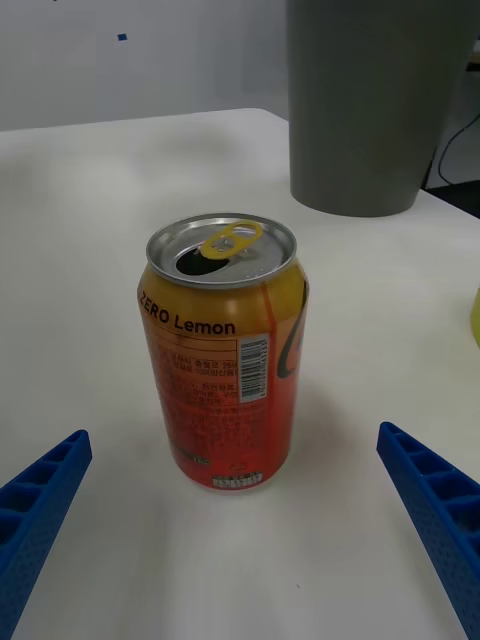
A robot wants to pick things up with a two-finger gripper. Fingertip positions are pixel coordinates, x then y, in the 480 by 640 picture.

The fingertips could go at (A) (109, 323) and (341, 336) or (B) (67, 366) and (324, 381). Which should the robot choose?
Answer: A

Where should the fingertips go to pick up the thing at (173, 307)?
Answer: [[117, 317], [330, 312]]

